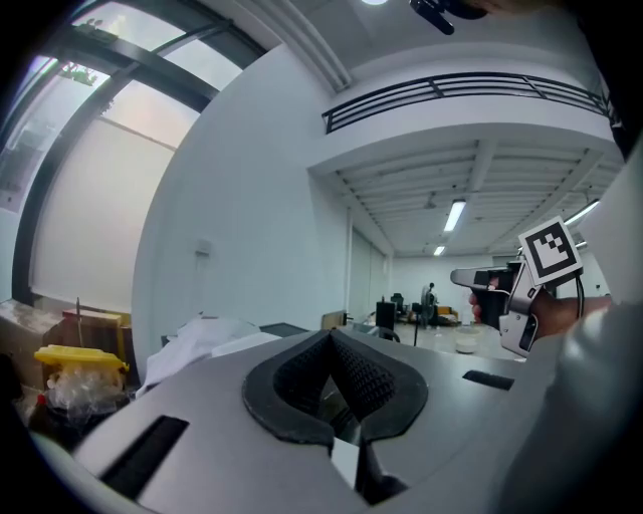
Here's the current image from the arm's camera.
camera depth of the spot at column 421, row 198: 7.9 feet.
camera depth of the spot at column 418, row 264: 16.5 feet.
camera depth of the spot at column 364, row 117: 5.2 feet.
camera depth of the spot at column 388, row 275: 17.1 feet.
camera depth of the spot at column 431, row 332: 12.1 feet.
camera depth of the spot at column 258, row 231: 3.8 feet.
